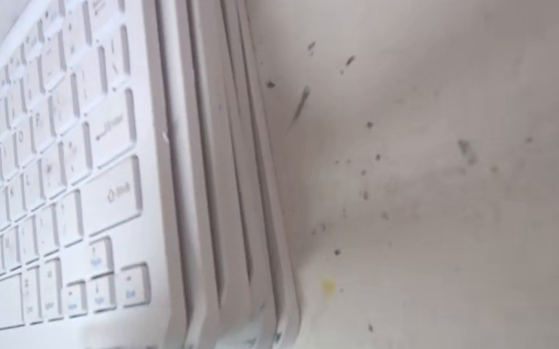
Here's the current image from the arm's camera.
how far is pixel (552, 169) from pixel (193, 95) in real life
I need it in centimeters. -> About 8.3 centimeters
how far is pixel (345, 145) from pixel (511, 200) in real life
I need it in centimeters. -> About 4.4 centimeters
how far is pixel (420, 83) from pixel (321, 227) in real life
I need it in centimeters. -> About 4.4 centimeters
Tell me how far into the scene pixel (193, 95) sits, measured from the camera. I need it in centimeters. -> About 11.9 centimeters
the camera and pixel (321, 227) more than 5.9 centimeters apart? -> Yes
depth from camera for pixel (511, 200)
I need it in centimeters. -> About 10.0 centimeters
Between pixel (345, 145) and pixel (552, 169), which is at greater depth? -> Pixel (345, 145)
